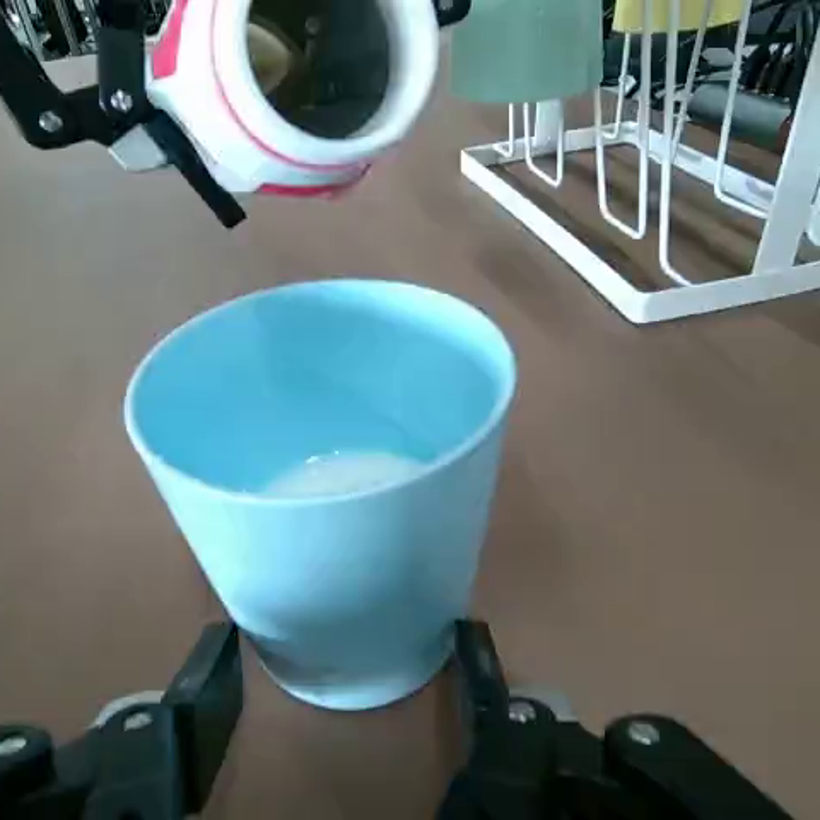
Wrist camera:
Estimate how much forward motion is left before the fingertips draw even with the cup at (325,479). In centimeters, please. 1.8 centimeters.
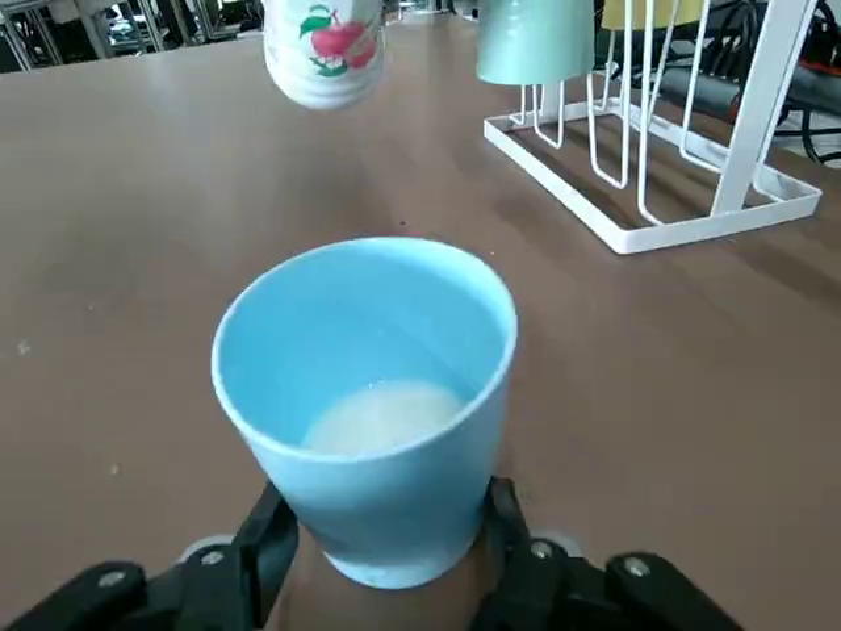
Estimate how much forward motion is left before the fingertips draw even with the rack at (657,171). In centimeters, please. 22.9 centimeters.
